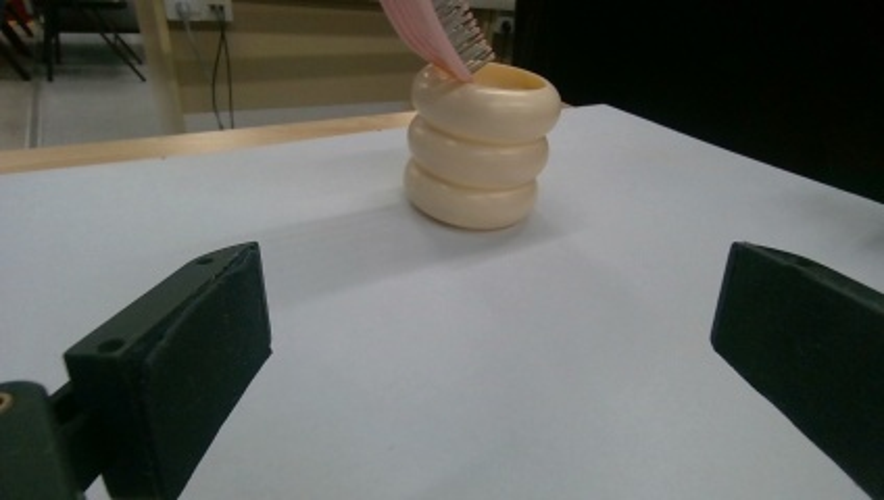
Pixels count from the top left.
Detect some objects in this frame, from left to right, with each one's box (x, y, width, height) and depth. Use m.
- pink hairbrush: [382, 0, 112, 81], 0.247 m
- white power socket: [492, 12, 23, 23], 1.794 m
- black chair: [513, 0, 371, 202], 0.897 m

